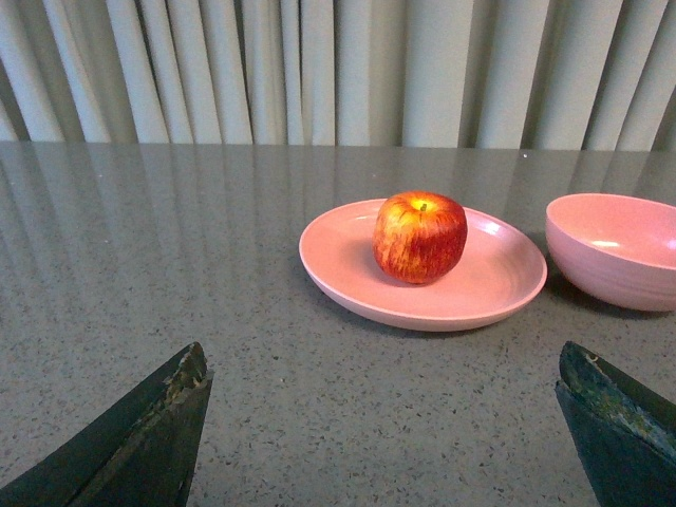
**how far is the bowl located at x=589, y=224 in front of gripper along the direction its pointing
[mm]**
Approx. 263 mm.

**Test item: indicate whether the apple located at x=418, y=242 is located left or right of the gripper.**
Easy: right.

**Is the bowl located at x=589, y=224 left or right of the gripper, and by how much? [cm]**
21.8 cm to the right, more or less.

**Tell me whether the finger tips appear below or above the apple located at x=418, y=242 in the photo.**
In the photo, the finger tips are below the apple located at x=418, y=242.

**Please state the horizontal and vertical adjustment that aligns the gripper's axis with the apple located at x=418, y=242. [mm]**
It's 48 mm to the right and 68 mm down.

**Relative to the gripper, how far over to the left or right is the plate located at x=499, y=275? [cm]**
About 12.3 cm to the right.

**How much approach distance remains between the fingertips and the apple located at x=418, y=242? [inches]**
Close to 7.2 in.

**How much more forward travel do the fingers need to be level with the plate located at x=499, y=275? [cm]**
The plate located at x=499, y=275: 21.2 cm.

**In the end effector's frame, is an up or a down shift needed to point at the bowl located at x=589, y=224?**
In gripper coordinates, the vertical direction toward the bowl located at x=589, y=224 is down.

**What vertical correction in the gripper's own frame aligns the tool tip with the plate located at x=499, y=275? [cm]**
Move 11.3 cm down.

